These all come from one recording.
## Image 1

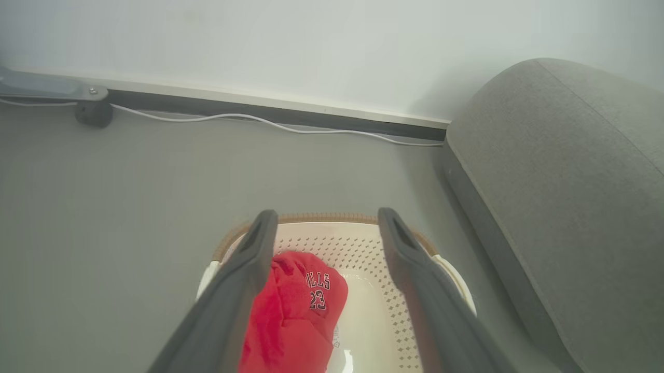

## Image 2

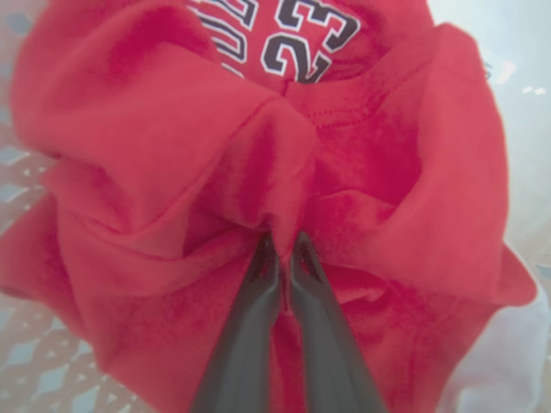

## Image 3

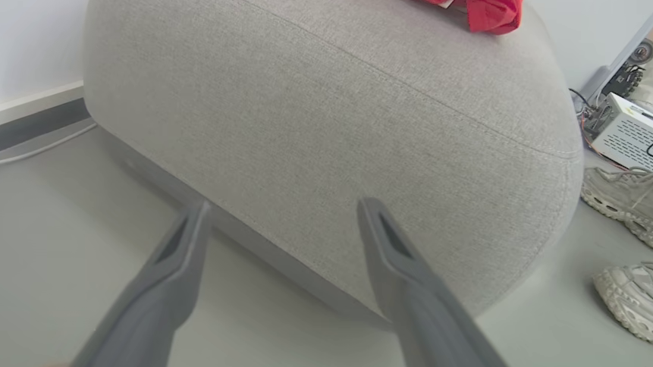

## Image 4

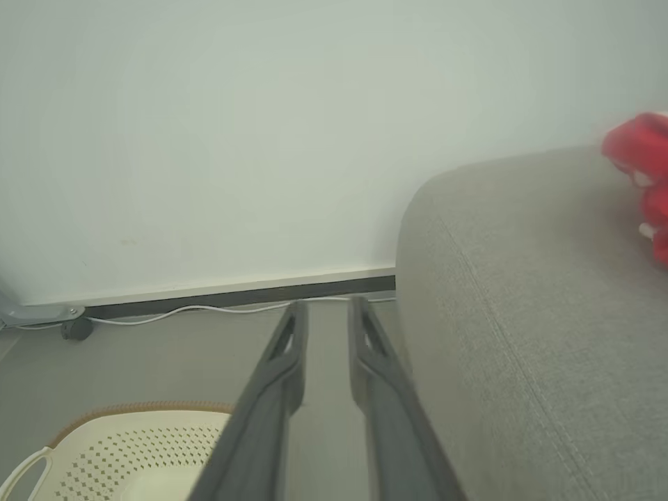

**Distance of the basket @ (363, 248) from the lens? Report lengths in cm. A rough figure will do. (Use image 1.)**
42 centimeters

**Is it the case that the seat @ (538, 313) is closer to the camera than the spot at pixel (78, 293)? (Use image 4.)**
yes

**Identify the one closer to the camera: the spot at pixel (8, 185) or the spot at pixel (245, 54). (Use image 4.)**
the spot at pixel (245, 54)

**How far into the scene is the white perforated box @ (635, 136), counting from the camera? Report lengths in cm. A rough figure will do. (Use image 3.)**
123 centimeters

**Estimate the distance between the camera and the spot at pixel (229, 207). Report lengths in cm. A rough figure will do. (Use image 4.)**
71 centimeters

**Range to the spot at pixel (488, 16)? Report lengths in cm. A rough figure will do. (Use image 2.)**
13 centimeters

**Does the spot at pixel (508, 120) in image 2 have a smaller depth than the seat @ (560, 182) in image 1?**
yes

